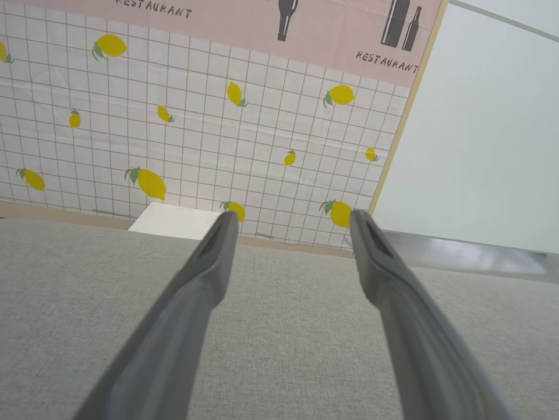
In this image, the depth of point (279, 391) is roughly 215mm.
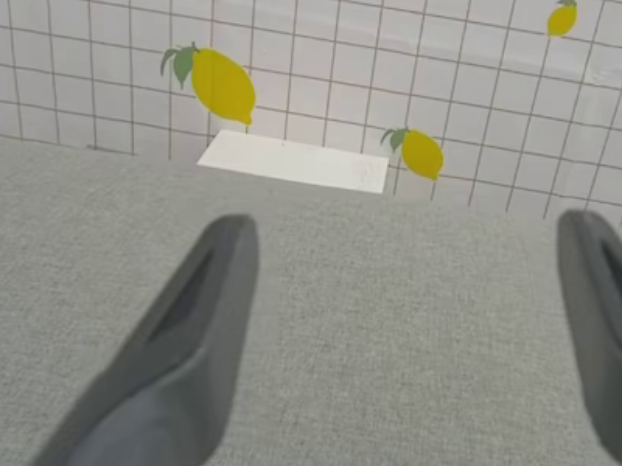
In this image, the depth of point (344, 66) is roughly 911mm.
